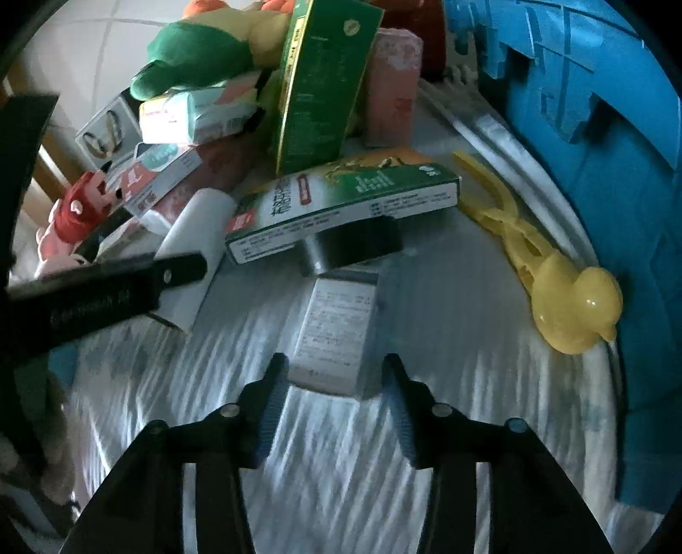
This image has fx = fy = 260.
The depth of pixel <479, 372> is 123 millimeters.
The depth of pixel <209, 183> is 193 millimeters.
The depth of pixel <299, 486> is 111 millimeters.
The depth of pixel <350, 258> is 126 millimeters.
The depth of pixel <544, 367> is 114 millimeters.
The depth of pixel <530, 168> is 181 millimeters.
By my estimate, pixel <492, 320> is 134 millimeters from the camera.
The distance from pixel <350, 258> to pixel <492, 320> is 91 millimeters.
